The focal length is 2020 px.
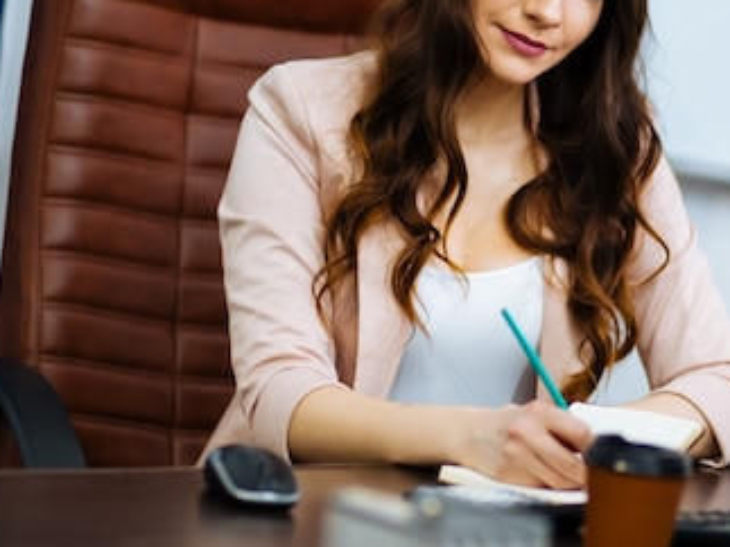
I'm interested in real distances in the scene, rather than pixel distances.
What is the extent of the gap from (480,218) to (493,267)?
56 millimetres

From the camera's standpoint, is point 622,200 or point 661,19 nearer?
point 622,200

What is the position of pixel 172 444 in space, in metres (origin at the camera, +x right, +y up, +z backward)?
(-0.21, -0.19, -2.29)

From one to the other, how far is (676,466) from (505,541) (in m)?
0.28

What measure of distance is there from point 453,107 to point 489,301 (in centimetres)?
21

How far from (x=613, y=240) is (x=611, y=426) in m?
0.39

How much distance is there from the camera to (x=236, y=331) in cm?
194

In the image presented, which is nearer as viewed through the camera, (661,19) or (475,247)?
(475,247)

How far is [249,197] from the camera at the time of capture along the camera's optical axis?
6.51 feet

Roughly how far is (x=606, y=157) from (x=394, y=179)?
0.26 metres

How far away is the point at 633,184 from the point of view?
2156 mm

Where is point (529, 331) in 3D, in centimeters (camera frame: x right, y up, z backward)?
(17, -6, -208)

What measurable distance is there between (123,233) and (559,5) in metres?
0.59

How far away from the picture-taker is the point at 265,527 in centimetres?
142

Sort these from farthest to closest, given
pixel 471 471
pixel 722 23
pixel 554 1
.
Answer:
pixel 722 23, pixel 554 1, pixel 471 471

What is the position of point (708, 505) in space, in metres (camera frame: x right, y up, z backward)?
(0.28, -0.19, -1.65)

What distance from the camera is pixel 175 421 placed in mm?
2290

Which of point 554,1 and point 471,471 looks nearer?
point 471,471

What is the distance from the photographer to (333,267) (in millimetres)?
1994

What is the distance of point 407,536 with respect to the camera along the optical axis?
1.08 meters

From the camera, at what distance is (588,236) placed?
2097mm

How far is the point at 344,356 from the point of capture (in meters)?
2.03

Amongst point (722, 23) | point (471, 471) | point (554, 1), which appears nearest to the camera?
point (471, 471)
